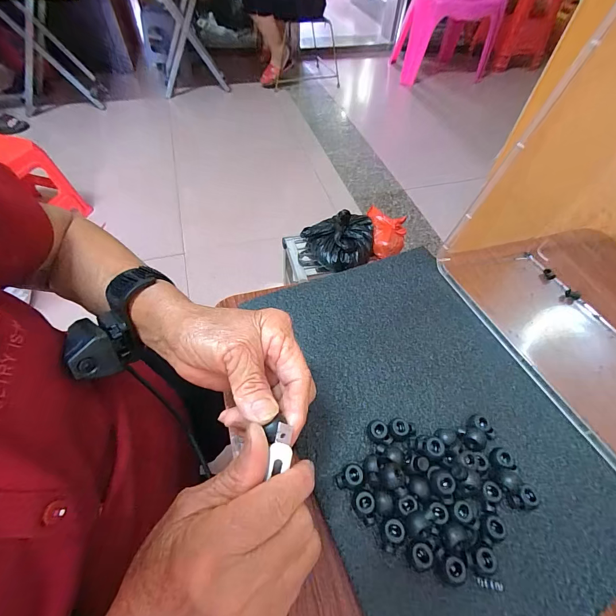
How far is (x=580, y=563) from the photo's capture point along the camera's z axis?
9.23 inches

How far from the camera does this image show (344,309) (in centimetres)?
35.7

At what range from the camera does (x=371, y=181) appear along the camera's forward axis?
1438 mm

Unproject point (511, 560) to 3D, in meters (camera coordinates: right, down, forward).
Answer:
(0.145, 0.180, 0.234)

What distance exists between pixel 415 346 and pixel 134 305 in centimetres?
26.0

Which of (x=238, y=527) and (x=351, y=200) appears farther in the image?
(x=351, y=200)

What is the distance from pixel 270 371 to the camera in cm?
23.3

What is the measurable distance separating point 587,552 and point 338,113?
196.6 cm

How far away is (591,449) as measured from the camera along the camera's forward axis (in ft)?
0.909

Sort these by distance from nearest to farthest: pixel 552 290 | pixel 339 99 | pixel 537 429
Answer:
pixel 537 429
pixel 552 290
pixel 339 99

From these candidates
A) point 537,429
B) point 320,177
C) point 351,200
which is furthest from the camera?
point 320,177

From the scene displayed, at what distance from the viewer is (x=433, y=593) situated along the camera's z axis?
0.221m

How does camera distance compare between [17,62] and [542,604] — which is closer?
[542,604]

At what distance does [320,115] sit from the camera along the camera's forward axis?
181.0 cm

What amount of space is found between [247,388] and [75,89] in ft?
6.748

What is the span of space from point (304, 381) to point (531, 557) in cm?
21.2

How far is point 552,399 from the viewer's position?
0.304 m

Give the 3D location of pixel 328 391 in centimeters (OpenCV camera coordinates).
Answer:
(1.9, 7.6, 30.1)

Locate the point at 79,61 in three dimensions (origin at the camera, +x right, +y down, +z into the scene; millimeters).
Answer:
(-1106, -1197, 1568)

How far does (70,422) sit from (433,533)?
0.871 ft

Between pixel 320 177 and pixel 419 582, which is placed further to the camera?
pixel 320 177

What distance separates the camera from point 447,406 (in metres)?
0.299

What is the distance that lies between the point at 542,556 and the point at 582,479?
0.073 metres
